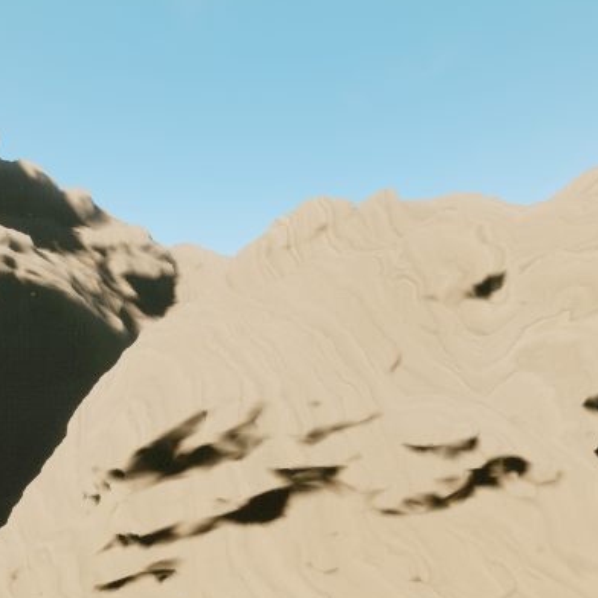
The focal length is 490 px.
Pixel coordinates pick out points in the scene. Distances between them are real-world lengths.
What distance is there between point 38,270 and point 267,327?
4669cm

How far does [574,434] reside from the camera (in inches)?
951

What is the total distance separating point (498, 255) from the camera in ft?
106

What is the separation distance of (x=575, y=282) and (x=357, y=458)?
14.2 meters

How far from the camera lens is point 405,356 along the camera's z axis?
30499mm

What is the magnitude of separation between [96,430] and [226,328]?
10278 millimetres

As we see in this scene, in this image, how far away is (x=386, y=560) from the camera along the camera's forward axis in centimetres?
2287

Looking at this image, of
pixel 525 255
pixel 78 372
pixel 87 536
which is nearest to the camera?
pixel 87 536

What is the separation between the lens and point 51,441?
197 feet

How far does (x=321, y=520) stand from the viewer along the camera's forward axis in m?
24.5

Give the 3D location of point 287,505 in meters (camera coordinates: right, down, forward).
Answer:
(-0.60, 11.18, 25.09)

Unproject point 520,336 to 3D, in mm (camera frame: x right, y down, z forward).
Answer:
(11661, 2231, 27713)

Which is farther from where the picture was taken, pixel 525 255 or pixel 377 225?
pixel 377 225

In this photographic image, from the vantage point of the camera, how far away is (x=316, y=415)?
26076 millimetres

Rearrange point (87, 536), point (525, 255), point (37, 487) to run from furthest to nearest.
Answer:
point (37, 487)
point (525, 255)
point (87, 536)

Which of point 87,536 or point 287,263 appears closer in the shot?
point 87,536

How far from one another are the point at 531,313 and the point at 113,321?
64.5 m

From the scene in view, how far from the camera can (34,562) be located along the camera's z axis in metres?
28.8

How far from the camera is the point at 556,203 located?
3427 centimetres

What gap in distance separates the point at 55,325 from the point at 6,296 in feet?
26.3

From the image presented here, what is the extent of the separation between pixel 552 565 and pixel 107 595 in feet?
76.4

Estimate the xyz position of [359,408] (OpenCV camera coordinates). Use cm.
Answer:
(321, 604, 2654)

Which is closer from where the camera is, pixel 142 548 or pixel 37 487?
pixel 142 548
